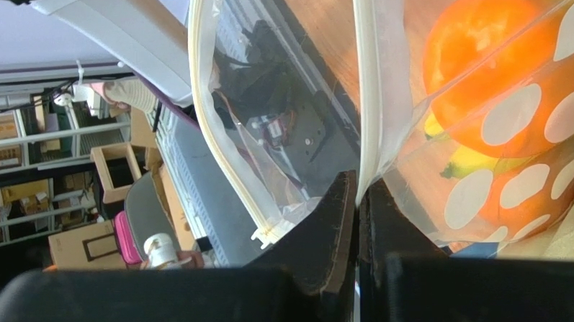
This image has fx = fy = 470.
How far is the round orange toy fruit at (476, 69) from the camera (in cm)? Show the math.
Physical span ≈ 4.6 cm
Edges: (423, 66), (532, 74)
Span in the image = √((532 − 423)² + (74 − 66)²) = 109 px
Distance = focal length × physical span ÷ span in the image = 470 × 4.6 ÷ 109 = 19.8 cm
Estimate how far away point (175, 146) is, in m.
0.99
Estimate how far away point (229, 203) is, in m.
0.81
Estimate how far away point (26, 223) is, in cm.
386.6
